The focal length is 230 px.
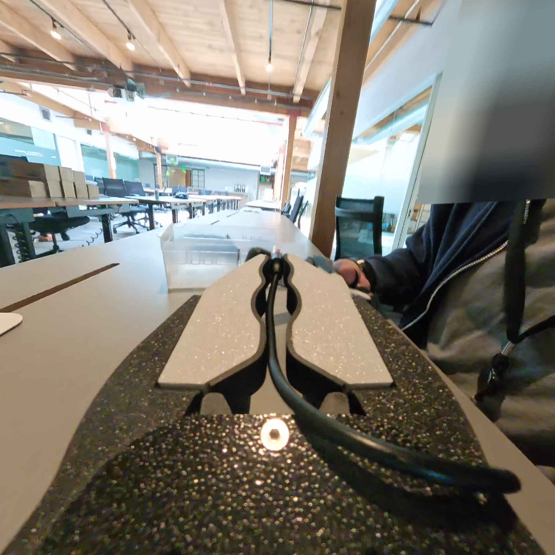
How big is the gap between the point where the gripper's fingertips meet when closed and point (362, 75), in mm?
1980

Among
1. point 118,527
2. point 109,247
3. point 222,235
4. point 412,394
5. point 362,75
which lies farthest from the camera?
point 362,75

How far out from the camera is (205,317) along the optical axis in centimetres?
8.3

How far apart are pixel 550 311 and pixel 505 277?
4.8cm

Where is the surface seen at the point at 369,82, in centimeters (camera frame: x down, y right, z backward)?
(-357.7, 169.5, -427.2)

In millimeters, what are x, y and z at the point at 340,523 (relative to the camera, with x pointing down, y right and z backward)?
(40, 10, -38)

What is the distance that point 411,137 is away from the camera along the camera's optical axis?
3415mm

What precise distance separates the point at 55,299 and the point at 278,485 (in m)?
0.47

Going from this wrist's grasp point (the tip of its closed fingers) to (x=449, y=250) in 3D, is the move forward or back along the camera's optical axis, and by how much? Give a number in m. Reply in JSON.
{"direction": "forward", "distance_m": 0.191}

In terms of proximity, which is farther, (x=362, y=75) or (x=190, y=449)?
(x=362, y=75)

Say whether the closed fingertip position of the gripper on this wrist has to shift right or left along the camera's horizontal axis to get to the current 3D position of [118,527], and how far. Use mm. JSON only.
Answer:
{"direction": "left", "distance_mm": 25}

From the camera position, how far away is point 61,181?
2.12 m

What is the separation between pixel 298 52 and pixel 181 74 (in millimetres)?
2412

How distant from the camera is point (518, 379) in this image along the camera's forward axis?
0.745ft

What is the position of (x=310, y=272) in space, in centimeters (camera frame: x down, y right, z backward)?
(-0.2, 1.5, -10.8)

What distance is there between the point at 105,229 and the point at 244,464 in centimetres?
357.1

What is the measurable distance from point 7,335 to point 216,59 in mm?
6357

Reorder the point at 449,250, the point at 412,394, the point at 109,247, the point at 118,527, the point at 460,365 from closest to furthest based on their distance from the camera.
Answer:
the point at 118,527
the point at 412,394
the point at 460,365
the point at 449,250
the point at 109,247

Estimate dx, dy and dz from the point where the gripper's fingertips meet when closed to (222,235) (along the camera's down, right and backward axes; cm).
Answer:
(-10.3, -15.0, -49.6)

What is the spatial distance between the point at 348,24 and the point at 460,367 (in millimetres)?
2038

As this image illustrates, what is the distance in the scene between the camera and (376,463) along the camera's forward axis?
0.04m

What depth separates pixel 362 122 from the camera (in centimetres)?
454.9

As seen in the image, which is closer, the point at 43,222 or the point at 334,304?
the point at 334,304

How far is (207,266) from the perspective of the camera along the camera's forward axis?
45.4 centimetres

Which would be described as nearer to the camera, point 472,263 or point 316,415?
point 316,415

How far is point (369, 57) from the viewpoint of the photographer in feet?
13.61

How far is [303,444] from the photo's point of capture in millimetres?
47
